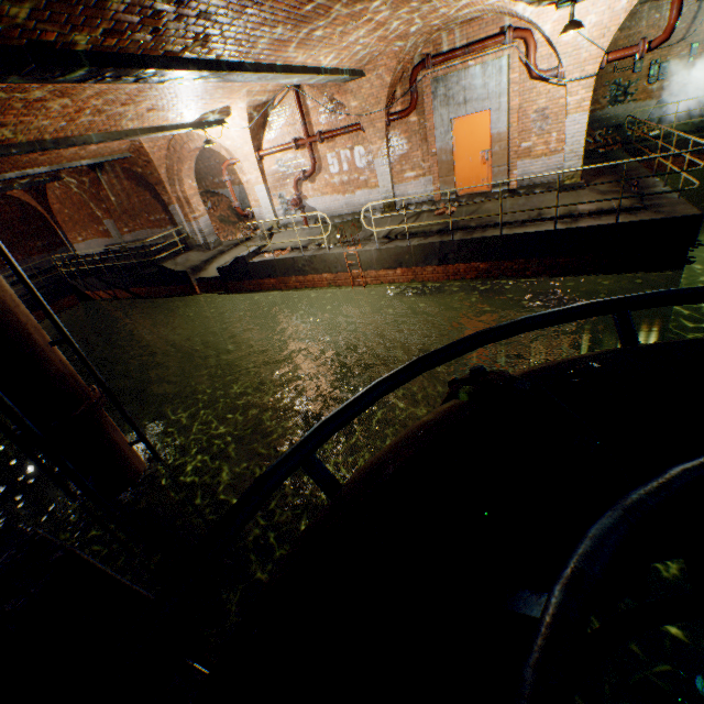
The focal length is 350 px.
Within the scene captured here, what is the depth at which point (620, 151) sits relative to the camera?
574 inches

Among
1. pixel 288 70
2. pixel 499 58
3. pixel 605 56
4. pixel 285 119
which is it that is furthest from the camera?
pixel 285 119

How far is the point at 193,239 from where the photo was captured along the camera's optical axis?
1638cm

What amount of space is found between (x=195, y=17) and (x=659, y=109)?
20.0 metres

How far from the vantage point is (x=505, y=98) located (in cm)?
940

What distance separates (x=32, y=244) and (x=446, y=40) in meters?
22.1

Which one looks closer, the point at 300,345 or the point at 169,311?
the point at 300,345

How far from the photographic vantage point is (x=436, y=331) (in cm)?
1178

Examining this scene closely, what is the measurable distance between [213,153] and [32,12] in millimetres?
18424

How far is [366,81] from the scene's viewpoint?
966 centimetres

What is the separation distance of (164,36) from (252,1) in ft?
3.65

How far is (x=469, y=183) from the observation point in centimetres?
1088

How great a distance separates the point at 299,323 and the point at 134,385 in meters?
10.2

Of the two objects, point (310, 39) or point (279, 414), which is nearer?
point (310, 39)

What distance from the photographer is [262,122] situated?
12.3 m

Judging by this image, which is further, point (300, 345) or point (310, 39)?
point (300, 345)

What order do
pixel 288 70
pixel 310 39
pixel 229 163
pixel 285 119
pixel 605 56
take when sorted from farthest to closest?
pixel 229 163 → pixel 285 119 → pixel 605 56 → pixel 288 70 → pixel 310 39

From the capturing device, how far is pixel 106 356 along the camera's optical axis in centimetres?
2022

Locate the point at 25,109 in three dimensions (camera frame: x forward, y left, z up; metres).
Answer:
(6.01, 5.57, 4.14)

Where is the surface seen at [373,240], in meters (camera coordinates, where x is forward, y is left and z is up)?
(11.65, -0.71, 3.69)

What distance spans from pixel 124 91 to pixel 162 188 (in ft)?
31.4

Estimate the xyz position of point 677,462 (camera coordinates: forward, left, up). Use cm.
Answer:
(137, -127, -43)

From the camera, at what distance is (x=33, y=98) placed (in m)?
5.73
